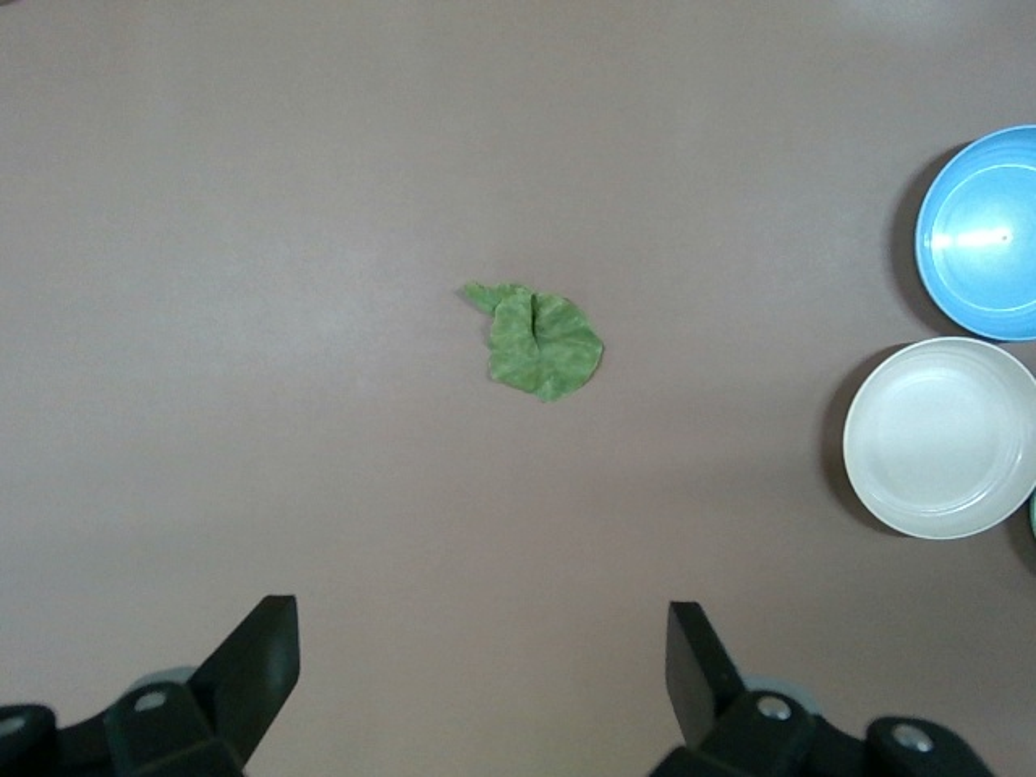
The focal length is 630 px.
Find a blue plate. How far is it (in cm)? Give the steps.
Pixel: (976, 222)
Edge pixels: (976, 141), (976, 332)
Span in the image = 332 − 141 = 191 px
True span ≈ 17.8 cm
Distance from the camera = focal length × true span / span in the image = 630 × 17.8 / 191 = 58.7 cm
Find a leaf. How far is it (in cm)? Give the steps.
Pixel: (544, 347)
Edge pixels: (507, 383), (545, 296)
Span in the image = √((545 − 507)² + (383 − 296)²) = 95 px
True span ≈ 9.4 cm
Distance from the camera = focal length × true span / span in the image = 630 × 9.4 / 95 = 62.3 cm
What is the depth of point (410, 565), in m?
0.65
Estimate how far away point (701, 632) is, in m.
0.13
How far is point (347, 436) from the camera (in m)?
0.64
